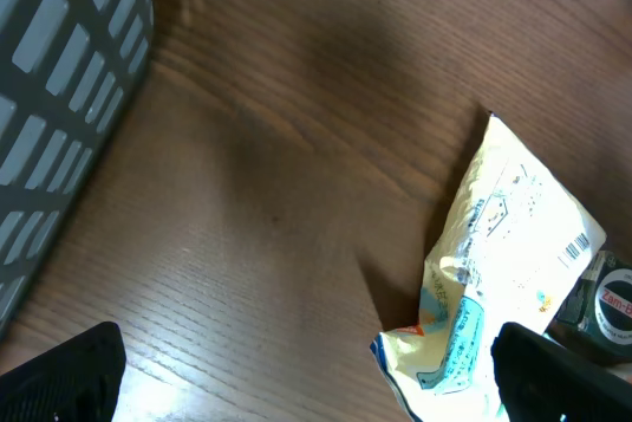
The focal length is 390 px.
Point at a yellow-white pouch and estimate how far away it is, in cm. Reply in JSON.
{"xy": [521, 239], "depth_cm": 24.8}
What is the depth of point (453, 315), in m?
0.223
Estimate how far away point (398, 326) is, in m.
0.278
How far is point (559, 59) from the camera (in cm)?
31.6
